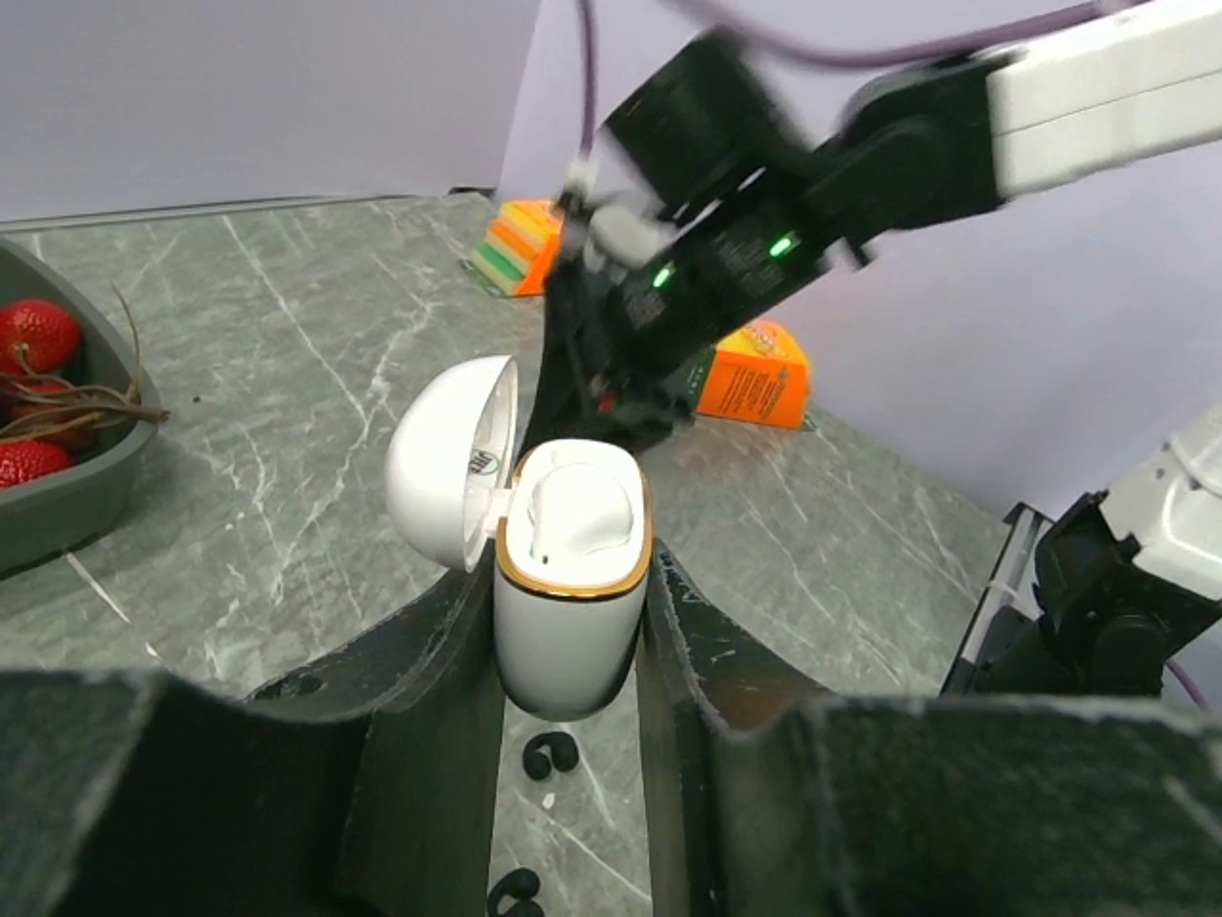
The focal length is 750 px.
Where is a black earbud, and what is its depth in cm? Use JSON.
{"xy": [537, 765], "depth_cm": 35.1}
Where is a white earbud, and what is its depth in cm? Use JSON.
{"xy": [579, 507], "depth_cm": 10.7}
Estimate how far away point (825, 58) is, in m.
0.686
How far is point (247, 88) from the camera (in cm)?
66.8
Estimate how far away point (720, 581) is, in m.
0.499
